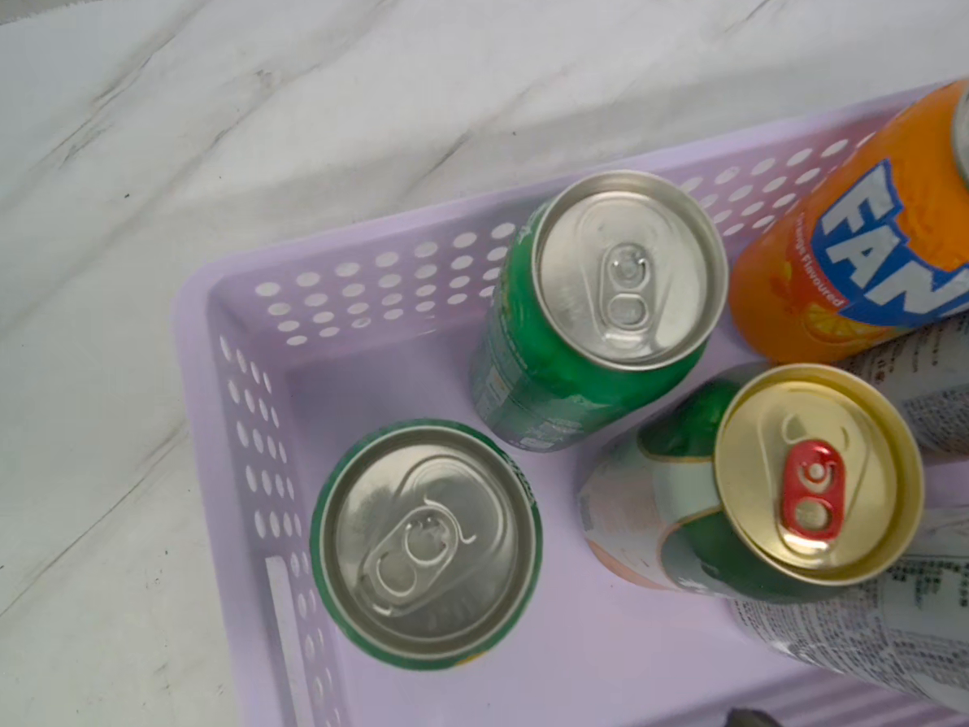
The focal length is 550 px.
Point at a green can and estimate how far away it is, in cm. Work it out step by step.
Location: (602, 318)
Edges: (500, 281), (701, 352)
Span in pixels = sqrt((701 - 500)^2 + (352 - 281)^2) = 213 px
Real span: about 5.6 cm
Depth = focal length * real span / span in pixels = 550 * 5.6 / 213 = 14.5 cm
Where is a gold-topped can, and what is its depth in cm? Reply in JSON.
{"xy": [759, 497], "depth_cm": 14.0}
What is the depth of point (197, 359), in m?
0.17
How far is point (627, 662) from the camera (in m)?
0.24
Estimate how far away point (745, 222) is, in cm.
24.3
